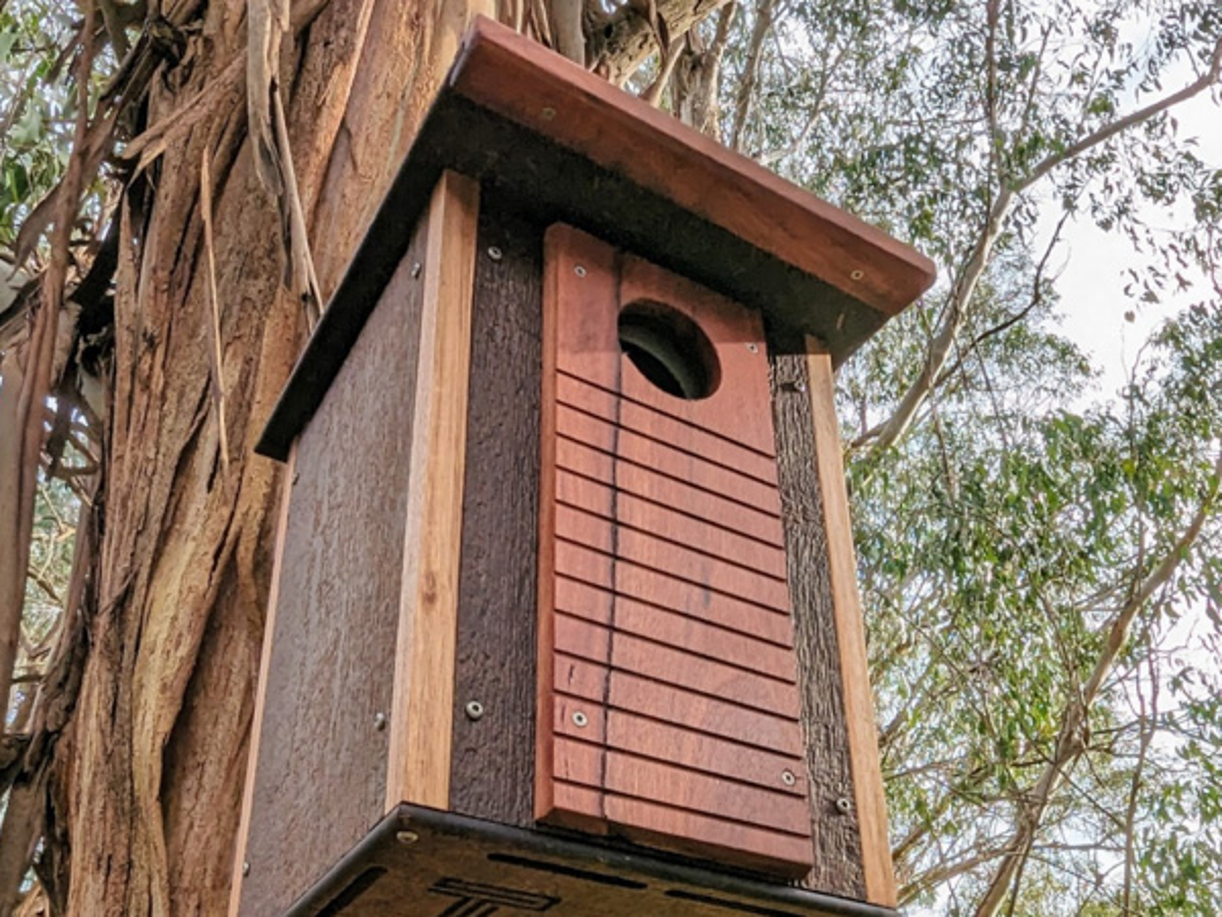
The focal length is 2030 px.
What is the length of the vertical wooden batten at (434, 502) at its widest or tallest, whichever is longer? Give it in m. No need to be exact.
approx. 0.32 m
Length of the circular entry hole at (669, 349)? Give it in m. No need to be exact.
approx. 0.07 m
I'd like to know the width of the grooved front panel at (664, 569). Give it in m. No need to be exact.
approx. 0.13 m
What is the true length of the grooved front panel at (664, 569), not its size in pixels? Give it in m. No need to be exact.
approx. 0.32 m
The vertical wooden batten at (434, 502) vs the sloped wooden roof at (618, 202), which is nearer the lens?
the vertical wooden batten
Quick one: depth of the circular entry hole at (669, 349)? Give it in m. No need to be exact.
approx. 1.25 m
